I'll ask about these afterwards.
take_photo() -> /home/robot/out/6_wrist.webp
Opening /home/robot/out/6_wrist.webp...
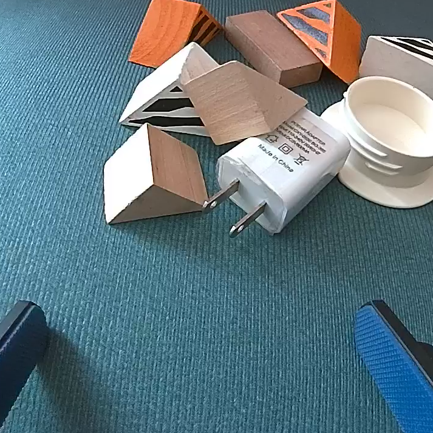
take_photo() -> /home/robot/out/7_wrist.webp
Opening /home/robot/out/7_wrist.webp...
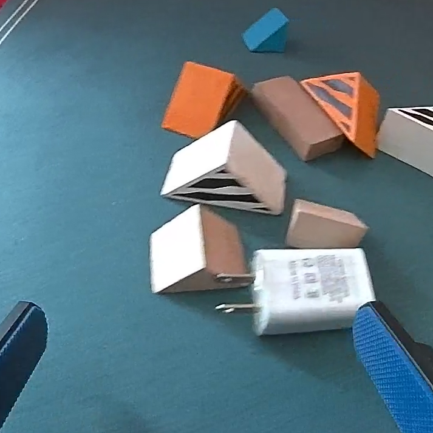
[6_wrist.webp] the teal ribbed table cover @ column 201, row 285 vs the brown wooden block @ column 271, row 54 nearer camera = the teal ribbed table cover
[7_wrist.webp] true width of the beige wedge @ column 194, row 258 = 4.0 centimetres
